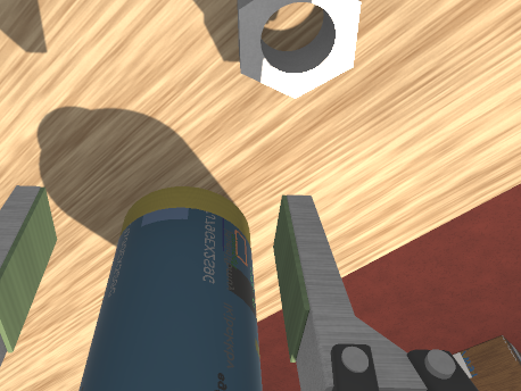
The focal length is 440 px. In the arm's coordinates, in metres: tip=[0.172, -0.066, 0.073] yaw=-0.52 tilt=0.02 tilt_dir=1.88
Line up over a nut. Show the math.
Nut: at (317, 52)
Going straight down, the gripper lands at: (182, 99)
Gap right in the picture ≈ 0.050 m
Gap up in the picture ≈ 0.027 m
Picture right, in the arm's axes = (cos(yaw), sin(yaw)) = (cos(-0.52), sin(-0.52)) = (0.868, -0.497)
Picture up, in the arm's axes = (-sin(yaw), cos(yaw)) = (0.497, 0.868)
Move = gap right · picture right + gap up · picture up = 0.050 · (0.868, -0.497) + 0.027 · (0.497, 0.868) = (0.057, -0.001) m
Goal = tip + move = (0.172, -0.066) + (0.057, -0.001) = (0.229, -0.067) m
Length of the move = √(0.057² + (-0.001)²) = 0.057 m
Lined up before the move (within 0.02 m)? 0.057 ≥ 0.02, so no
